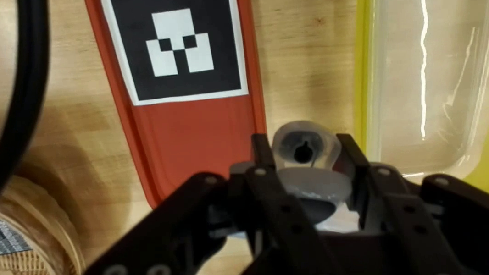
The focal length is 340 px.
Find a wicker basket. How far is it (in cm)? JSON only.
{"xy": [13, 270], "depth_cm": 33.9}
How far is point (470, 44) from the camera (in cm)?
25.0
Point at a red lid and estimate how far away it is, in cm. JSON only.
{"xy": [188, 135], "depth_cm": 29.0}
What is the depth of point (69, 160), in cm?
30.9
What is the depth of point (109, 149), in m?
0.30
